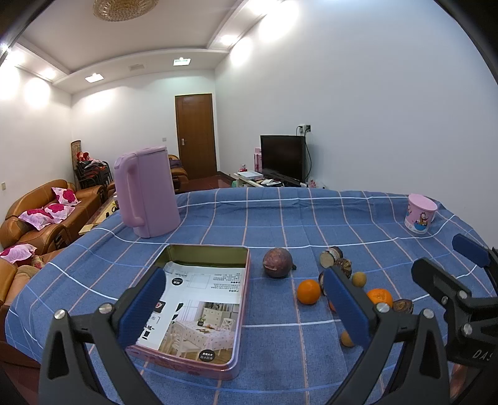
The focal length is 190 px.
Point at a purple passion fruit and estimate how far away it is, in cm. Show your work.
Location: (277, 262)
Opposite edges: (263, 267), (292, 259)
Span in pixels = sqrt((292 - 263)^2 + (267 - 259)^2) = 30 px
Physical span: about 4.8 cm
Distance from the camera = focal length * physical span / span in pixels = 190 * 4.8 / 30 = 30.4 cm
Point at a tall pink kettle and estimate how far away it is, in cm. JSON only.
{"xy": [146, 192], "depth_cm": 40.2}
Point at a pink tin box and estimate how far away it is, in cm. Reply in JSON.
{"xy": [242, 312], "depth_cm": 19.5}
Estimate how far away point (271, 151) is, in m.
2.062
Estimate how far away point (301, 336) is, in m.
0.189
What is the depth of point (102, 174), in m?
3.023
